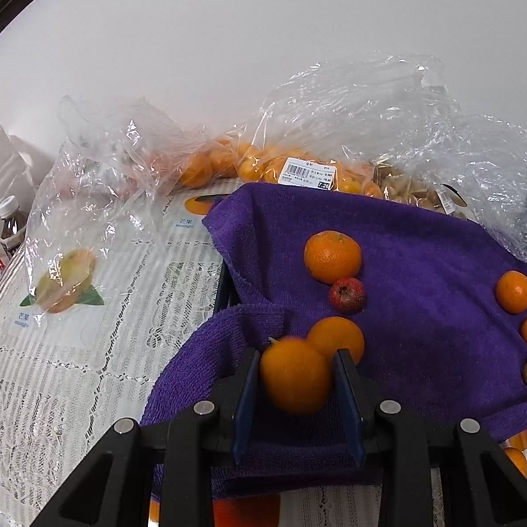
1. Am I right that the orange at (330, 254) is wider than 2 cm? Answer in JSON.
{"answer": true}
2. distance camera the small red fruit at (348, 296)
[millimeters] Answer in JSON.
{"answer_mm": 170}
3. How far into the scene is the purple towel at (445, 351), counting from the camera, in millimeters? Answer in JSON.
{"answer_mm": 170}
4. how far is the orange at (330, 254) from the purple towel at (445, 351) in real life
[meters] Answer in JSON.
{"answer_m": 0.109}
